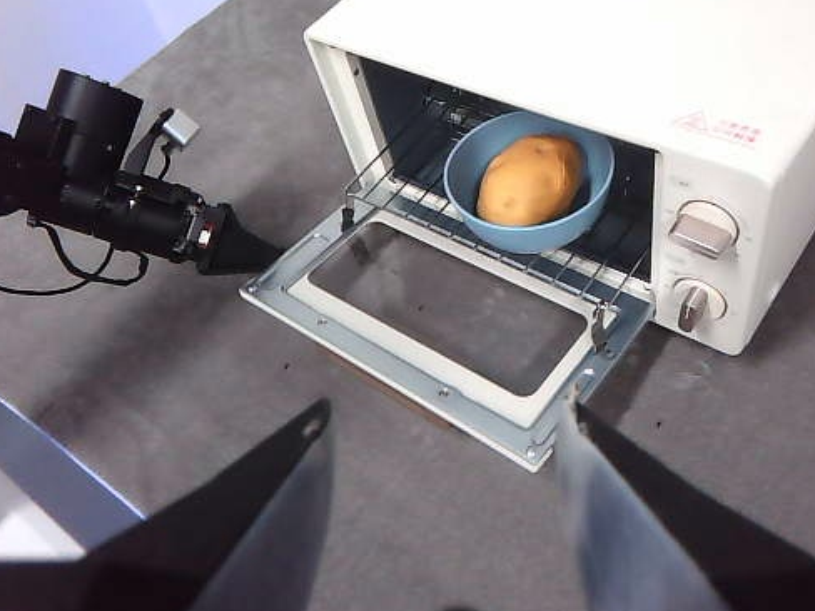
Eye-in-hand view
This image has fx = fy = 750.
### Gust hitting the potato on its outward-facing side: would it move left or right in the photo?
left

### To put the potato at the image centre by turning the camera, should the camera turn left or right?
right

